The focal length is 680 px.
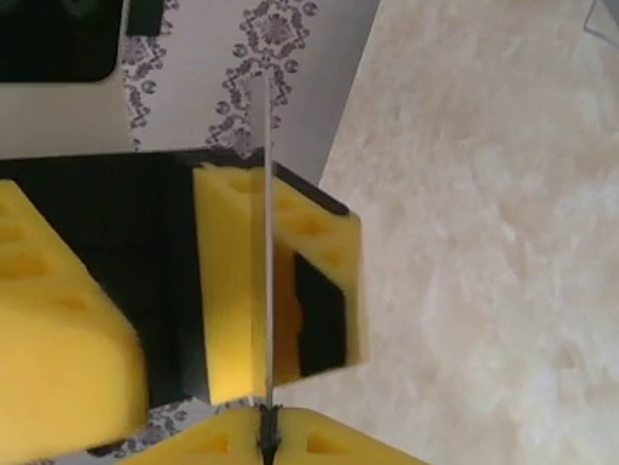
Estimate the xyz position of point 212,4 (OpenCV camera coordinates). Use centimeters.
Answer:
(-9.4, -22.0, 64.0)

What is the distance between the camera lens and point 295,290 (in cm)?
12.9

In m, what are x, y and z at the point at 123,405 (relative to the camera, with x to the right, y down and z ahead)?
(-0.026, 0.024, 0.097)

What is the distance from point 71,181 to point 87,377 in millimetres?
80

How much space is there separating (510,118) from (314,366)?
0.316 meters

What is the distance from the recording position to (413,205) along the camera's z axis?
19.29 inches

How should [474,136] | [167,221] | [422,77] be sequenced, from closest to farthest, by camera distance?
[167,221] → [474,136] → [422,77]

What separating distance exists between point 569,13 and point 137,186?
0.295 meters

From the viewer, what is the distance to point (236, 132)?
690 millimetres

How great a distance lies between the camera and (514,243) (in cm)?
38.1

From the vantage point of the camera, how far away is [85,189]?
166mm

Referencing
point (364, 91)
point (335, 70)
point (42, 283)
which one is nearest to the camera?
point (42, 283)

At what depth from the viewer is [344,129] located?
0.632 m

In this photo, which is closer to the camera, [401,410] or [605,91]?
[605,91]

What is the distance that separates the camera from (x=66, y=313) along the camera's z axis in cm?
9.6

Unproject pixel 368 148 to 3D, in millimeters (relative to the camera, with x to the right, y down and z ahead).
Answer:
(49, -71, 576)

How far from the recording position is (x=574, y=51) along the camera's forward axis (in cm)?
36.5

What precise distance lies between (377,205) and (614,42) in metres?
0.236

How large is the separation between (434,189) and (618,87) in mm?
155

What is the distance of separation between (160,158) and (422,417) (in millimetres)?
304

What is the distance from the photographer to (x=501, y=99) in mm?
417

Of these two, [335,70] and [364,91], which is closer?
[364,91]

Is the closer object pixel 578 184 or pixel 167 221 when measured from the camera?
pixel 167 221
